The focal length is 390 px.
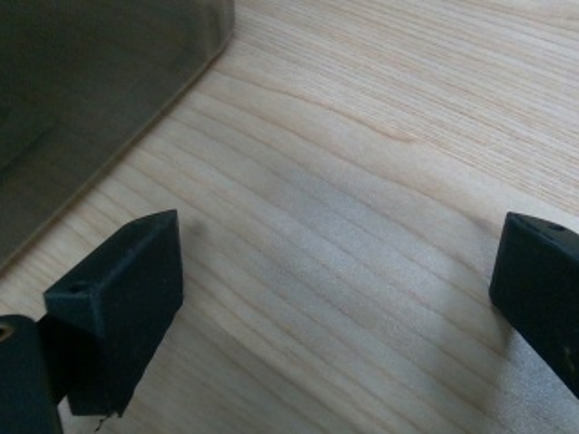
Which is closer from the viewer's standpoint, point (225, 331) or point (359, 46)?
point (225, 331)

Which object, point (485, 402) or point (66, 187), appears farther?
point (66, 187)

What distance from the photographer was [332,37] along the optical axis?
0.146m

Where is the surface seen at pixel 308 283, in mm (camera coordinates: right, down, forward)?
(5, 17, 102)

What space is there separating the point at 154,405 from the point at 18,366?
45mm

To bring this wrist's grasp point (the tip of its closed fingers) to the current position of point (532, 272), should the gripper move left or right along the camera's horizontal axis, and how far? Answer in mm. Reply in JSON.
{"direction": "right", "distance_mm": 37}

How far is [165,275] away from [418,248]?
6.5 cm

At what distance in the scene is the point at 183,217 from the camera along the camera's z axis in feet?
0.368

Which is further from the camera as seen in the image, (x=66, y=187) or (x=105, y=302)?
(x=66, y=187)

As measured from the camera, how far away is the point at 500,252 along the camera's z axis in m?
0.085

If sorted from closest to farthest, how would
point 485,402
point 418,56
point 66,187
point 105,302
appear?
point 105,302 < point 485,402 < point 66,187 < point 418,56

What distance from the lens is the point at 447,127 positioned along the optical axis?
12.5cm

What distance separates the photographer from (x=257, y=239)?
0.108 m

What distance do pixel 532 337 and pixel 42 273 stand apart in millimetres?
117

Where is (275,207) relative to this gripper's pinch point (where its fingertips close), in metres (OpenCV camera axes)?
(-0.015, -0.009, 0.001)

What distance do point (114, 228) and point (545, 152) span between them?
5.14 inches

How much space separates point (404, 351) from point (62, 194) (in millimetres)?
100

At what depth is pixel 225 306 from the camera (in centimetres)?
10.0

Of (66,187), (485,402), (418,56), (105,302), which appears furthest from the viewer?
(418,56)

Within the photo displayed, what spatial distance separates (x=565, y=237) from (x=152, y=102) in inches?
4.46

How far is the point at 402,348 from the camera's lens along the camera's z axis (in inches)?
3.71

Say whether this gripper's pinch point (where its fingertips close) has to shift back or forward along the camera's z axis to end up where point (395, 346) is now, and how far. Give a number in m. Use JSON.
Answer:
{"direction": "back", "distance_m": 0.018}

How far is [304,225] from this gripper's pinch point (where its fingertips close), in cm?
0.8

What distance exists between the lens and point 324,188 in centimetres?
11.5

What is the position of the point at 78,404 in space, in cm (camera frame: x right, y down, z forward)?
(-3.4, 3.0, 6.4)

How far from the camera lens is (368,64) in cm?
13.9

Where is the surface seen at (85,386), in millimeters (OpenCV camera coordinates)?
(-32, 27, 63)
